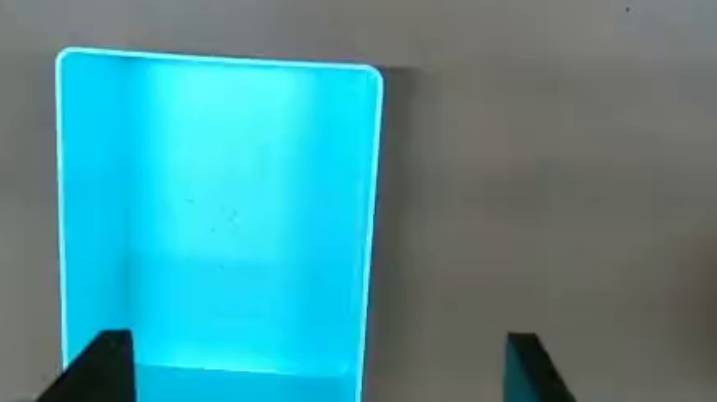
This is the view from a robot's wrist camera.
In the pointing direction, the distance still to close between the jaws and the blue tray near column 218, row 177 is 41.5 centimeters.
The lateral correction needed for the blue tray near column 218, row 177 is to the left.
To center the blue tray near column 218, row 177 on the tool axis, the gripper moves 12.5 centimeters to the left and 3.8 centimeters down.
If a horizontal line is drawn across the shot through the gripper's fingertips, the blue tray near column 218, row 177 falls above it.
